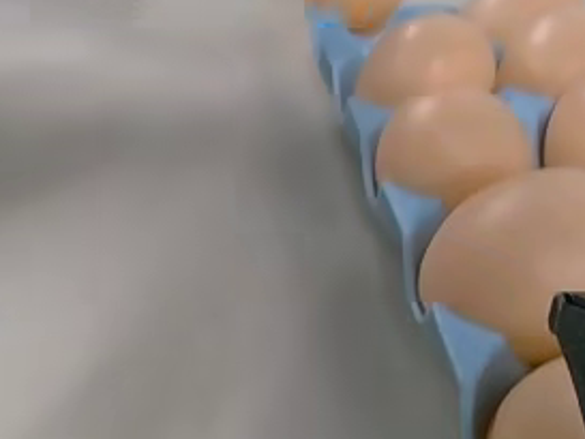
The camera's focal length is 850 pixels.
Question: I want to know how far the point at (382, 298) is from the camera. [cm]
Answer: Roughly 23.3 cm.

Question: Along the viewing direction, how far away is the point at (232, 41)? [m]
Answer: Roughly 0.371 m.

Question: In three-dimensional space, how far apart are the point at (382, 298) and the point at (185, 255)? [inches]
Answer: Roughly 2.2 in.

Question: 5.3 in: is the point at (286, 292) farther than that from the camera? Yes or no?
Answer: Yes.

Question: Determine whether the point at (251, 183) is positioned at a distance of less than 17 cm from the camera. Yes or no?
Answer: No.

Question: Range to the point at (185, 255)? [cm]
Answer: Roughly 24.1 cm.

